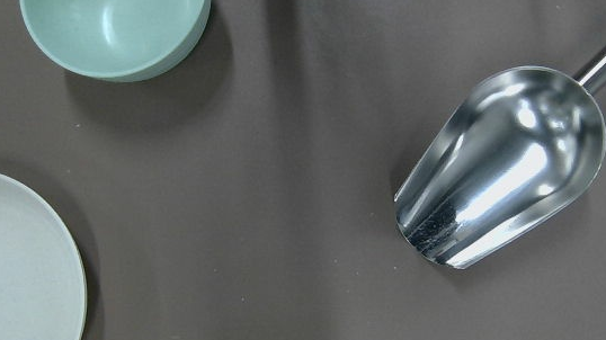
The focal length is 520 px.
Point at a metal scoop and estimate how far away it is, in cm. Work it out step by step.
Pixel: (517, 152)
Edges: (523, 66), (593, 179)
Span in the image = sqrt((593 - 523)^2 + (179 - 66)^2) = 133 px
Actual span ≈ 8.6 cm
Depth = focal length * actual span / span in the image = 520 * 8.6 / 133 = 33.6 cm
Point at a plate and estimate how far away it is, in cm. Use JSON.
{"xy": [27, 269], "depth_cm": 40.0}
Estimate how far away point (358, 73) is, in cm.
39.1
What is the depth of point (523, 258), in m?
0.371
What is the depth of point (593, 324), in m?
0.364
